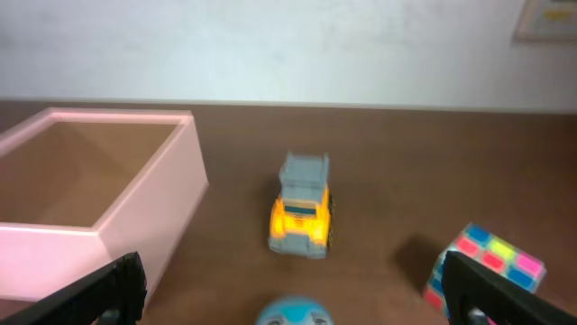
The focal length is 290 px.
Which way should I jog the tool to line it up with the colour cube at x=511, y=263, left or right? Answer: Right
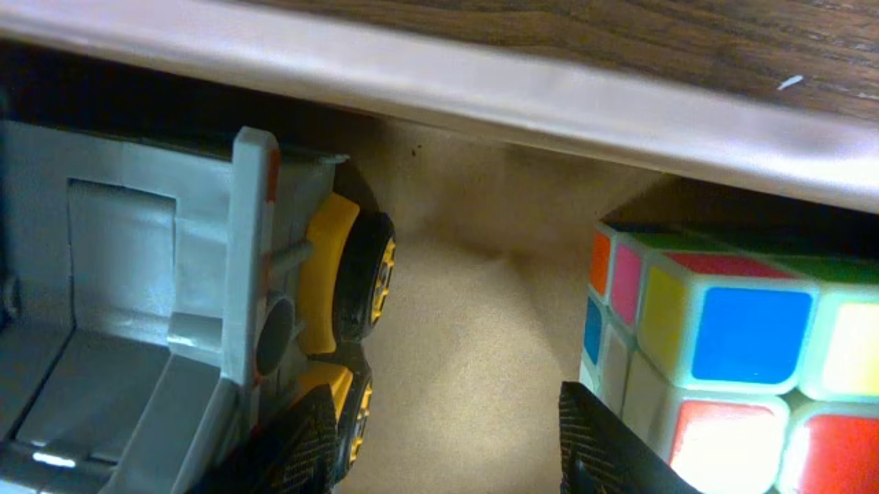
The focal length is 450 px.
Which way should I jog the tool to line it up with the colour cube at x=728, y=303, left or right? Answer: Right
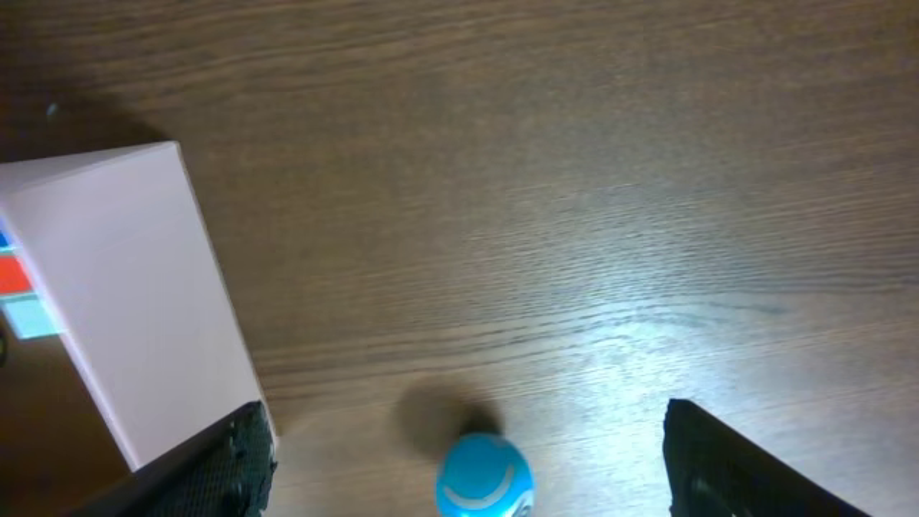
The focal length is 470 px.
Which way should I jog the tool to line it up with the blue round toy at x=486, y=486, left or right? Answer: Right
